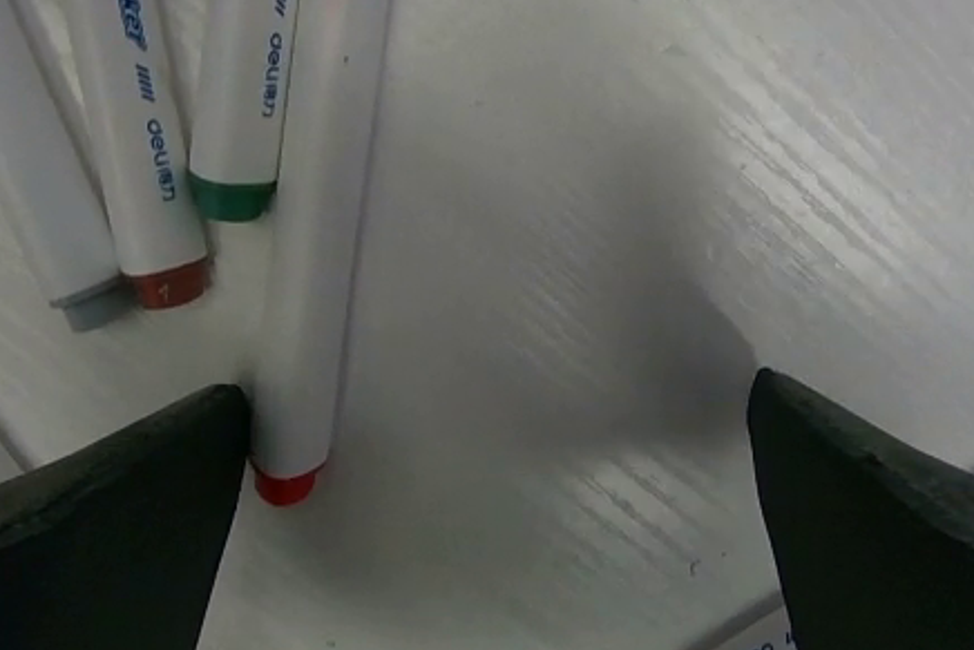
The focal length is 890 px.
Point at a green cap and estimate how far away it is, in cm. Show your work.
Position in the image: (222, 199)
Opposite edges: (195, 196), (268, 205)
Apparent size = √((268 - 195)² + (205 - 196)²) = 74 px
Physical size ≈ 1.1 cm
Depth = focal length × physical size / apparent size = 890 × 1.1 / 74 = 13.2 cm
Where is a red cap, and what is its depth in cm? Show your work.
Position in the image: (177, 287)
Opposite edges: (136, 296), (208, 278)
Apparent size = √((208 - 136)² + (296 - 278)²) = 74 px
Physical size ≈ 1.1 cm
Depth = focal length × physical size / apparent size = 890 × 1.1 / 74 = 13.2 cm
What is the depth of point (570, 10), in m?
0.134
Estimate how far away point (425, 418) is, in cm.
15.1
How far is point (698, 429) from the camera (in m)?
0.154
